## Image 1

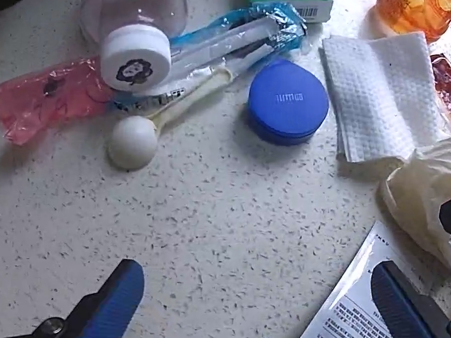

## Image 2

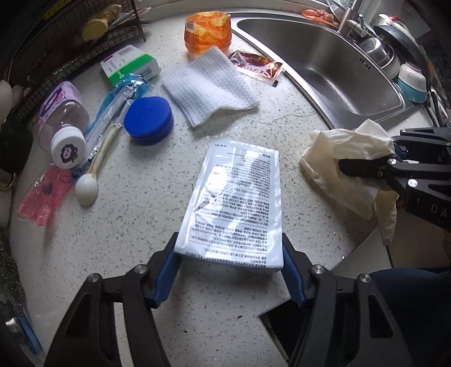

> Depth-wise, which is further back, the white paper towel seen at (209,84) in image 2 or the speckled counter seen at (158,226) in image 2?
white paper towel
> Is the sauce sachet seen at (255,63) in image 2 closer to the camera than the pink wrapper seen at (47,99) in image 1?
no
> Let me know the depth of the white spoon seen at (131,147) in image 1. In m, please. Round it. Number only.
0.15
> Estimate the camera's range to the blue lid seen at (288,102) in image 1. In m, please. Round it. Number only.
0.16
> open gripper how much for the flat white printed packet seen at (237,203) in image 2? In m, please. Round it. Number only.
0.06
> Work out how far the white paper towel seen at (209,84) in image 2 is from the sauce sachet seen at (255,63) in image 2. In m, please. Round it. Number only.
0.08
